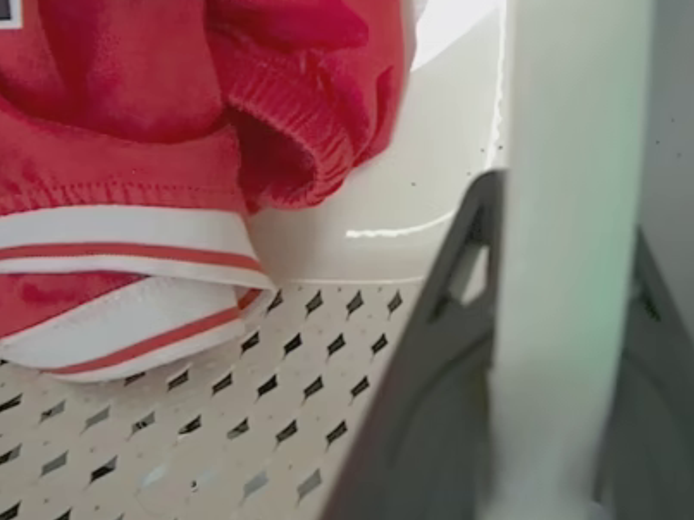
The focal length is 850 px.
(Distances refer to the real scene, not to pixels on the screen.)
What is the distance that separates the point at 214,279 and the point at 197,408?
33 millimetres

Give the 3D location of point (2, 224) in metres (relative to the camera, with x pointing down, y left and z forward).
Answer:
(-0.009, 0.077, 0.214)

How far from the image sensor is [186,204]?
22.0cm

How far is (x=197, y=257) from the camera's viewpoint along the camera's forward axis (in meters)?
0.223

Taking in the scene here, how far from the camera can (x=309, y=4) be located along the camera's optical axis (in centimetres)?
22.8

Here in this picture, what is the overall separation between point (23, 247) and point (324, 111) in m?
0.079

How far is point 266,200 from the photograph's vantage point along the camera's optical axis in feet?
0.807

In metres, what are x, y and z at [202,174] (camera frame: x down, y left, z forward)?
(-0.022, 0.035, 0.222)

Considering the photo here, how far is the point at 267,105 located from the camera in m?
0.232

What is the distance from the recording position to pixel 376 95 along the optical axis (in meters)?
0.239

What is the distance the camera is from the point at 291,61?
236 mm

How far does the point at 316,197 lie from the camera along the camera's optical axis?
242mm

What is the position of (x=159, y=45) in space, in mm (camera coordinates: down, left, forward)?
(-53, 46, 216)

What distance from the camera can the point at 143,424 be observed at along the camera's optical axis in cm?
23.3

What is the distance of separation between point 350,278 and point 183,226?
2.30 inches
